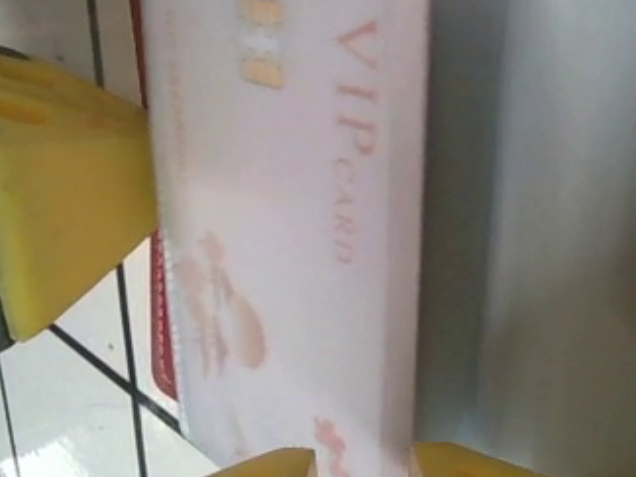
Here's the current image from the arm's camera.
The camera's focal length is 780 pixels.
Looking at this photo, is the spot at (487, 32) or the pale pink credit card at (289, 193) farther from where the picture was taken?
The pale pink credit card at (289, 193) is the farther one.

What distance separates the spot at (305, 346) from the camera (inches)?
4.4 inches.

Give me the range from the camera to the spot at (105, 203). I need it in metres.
Maybe 0.128 metres.

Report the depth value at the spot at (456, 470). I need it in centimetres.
It's roughly 8.2 centimetres from the lens.

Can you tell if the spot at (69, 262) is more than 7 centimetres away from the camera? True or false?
True

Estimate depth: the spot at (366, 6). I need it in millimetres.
84 millimetres or so.

